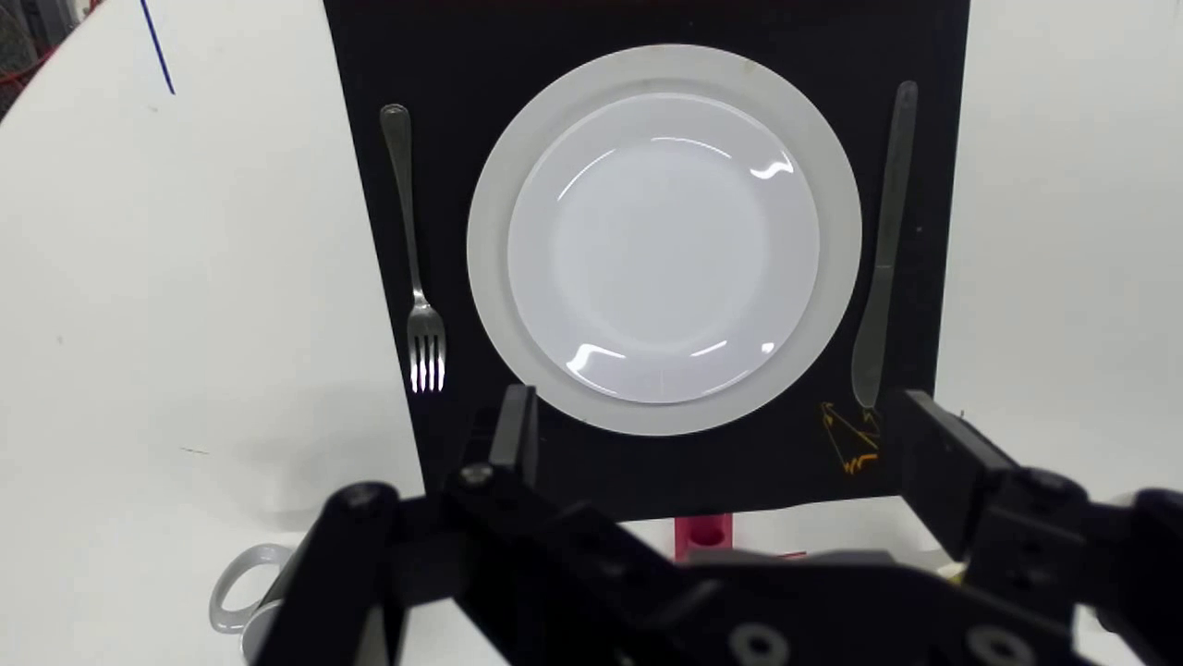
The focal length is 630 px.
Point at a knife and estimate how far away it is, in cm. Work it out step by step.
Position in the image: (872, 329)
Edge pixels: (861, 404), (906, 82)
Size in the image = √((906 − 861)² + (404 − 82)²) = 325 px
Real size ≈ 21.1 cm
Depth = focal length × real size / size in the image = 630 × 21.1 / 325 = 40.9 cm
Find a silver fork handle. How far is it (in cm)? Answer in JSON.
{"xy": [396, 118], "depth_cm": 38.5}
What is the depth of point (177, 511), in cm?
47.9
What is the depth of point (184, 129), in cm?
38.9
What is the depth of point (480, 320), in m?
0.427
